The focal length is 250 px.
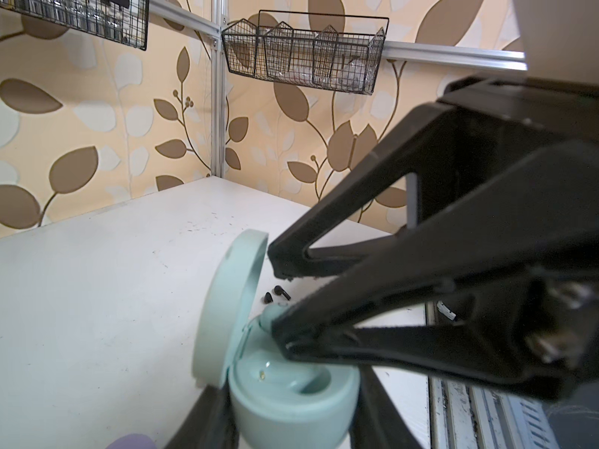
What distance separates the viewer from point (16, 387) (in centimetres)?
24.3

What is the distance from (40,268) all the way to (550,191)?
56.8 centimetres

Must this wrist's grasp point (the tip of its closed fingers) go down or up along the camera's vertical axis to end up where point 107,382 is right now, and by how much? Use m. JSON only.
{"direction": "down", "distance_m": 0.105}

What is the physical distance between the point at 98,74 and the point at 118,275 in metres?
0.414

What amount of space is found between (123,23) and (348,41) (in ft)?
1.543

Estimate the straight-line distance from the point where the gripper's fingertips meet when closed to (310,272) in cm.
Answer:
3.4

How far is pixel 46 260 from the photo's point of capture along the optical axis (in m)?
0.398

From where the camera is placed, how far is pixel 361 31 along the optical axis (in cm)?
62.6

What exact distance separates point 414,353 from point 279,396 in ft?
0.127

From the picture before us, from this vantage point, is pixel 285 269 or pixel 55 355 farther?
pixel 55 355

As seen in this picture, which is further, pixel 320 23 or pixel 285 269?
pixel 320 23

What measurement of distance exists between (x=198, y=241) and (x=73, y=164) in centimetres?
31.3

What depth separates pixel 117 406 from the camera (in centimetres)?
24.3

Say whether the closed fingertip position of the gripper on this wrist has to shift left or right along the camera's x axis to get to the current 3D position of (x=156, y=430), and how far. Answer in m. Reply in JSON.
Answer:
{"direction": "left", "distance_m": 0.132}

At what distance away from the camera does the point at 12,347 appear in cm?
27.5

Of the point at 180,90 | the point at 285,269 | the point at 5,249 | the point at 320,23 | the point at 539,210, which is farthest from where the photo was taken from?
the point at 180,90

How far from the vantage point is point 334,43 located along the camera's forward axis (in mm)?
601

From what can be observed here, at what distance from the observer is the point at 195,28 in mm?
679

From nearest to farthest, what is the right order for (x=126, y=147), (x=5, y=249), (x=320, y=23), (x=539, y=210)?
(x=539, y=210), (x=5, y=249), (x=126, y=147), (x=320, y=23)

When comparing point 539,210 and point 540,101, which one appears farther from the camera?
point 540,101

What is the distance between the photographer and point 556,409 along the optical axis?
318 millimetres

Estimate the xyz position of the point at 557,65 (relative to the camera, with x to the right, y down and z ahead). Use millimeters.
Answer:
(70, -40, 69)

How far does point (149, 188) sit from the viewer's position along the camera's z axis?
0.702 metres

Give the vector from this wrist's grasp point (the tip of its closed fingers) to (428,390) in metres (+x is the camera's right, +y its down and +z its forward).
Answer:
(0.165, 0.145, 0.225)

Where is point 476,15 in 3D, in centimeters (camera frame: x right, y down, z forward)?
(37.8, -41.8, 54.2)

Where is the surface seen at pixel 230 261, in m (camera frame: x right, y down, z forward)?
(-0.020, 0.010, 0.071)

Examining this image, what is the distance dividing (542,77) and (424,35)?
66.4 centimetres
